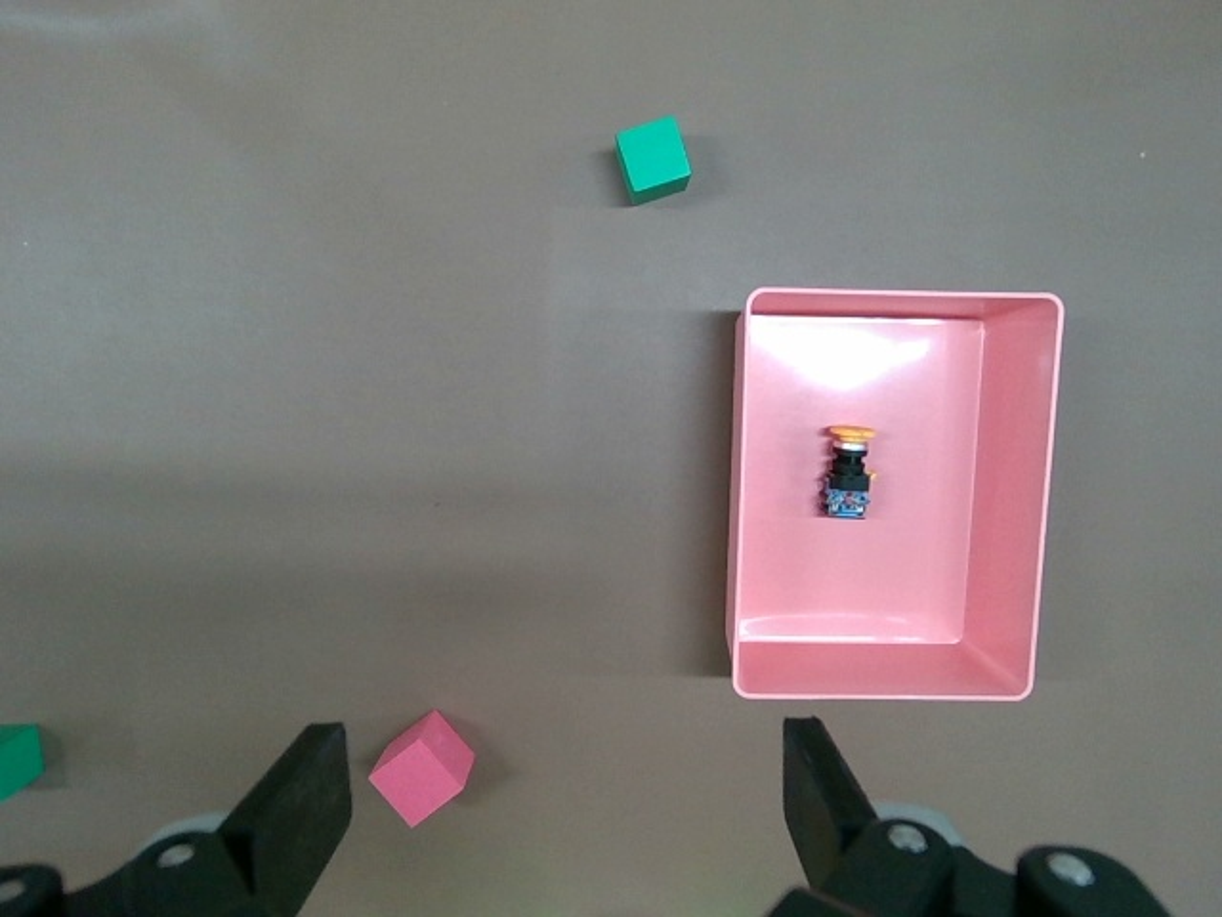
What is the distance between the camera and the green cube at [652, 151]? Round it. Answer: around 0.59 m
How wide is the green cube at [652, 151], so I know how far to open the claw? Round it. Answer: around 0.05 m
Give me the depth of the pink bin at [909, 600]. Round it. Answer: around 0.68 m
